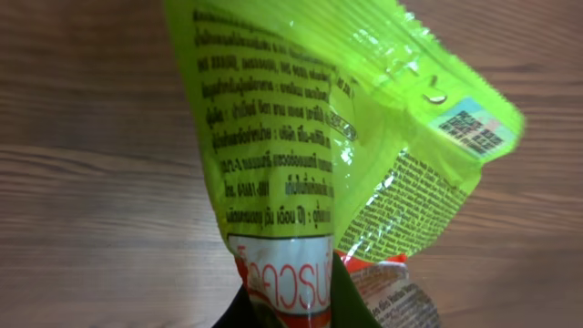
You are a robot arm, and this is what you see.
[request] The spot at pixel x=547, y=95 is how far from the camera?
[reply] 26.8 centimeters
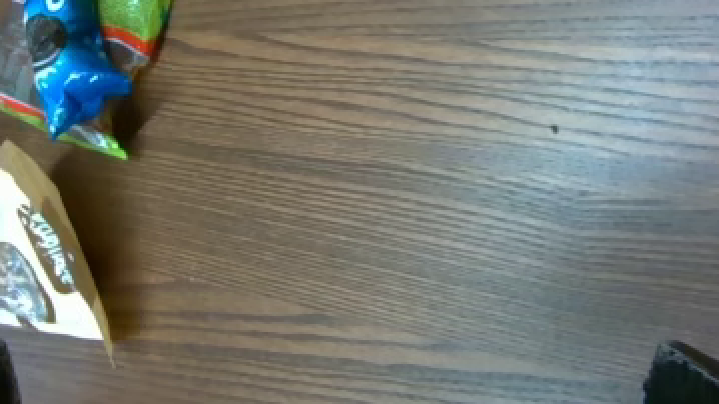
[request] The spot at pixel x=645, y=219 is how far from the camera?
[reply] 32.3 centimeters
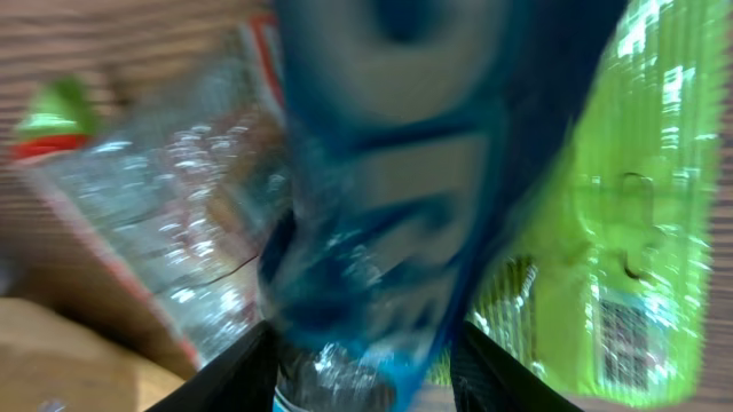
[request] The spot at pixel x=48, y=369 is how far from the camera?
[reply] 16.7 centimeters
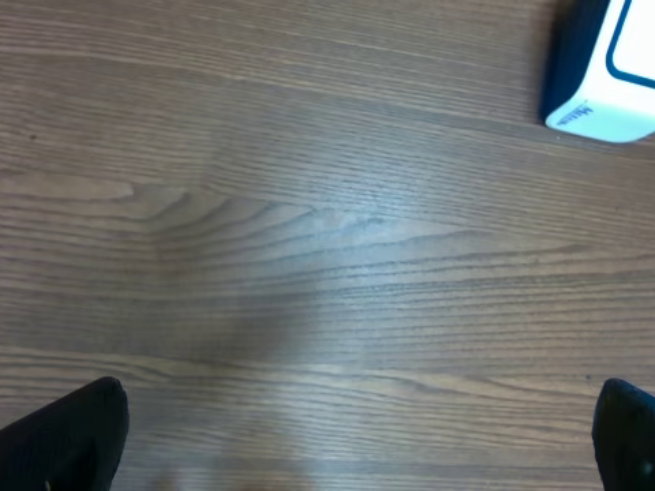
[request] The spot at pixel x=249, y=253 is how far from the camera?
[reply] 33.8 centimeters
